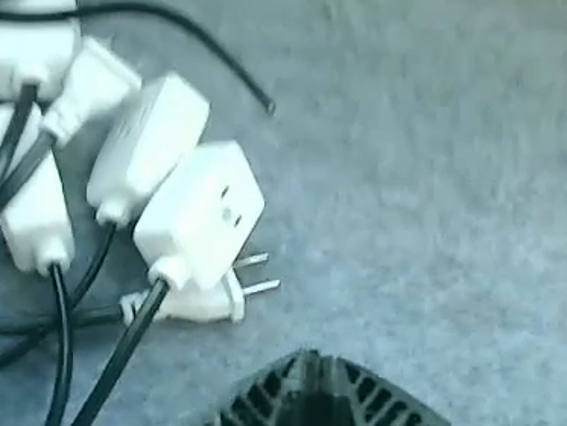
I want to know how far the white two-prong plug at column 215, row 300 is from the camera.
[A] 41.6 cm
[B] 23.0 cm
[B] 23.0 cm
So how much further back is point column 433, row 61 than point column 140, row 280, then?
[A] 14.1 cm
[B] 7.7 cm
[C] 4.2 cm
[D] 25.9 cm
[B] 7.7 cm
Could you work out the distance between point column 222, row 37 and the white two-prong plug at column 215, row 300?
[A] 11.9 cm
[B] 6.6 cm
[A] 11.9 cm
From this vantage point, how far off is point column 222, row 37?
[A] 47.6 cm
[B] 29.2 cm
[B] 29.2 cm
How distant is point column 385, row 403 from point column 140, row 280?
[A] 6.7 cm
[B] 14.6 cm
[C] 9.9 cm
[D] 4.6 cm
[B] 14.6 cm
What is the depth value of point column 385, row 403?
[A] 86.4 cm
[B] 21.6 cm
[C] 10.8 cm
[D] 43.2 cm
[C] 10.8 cm
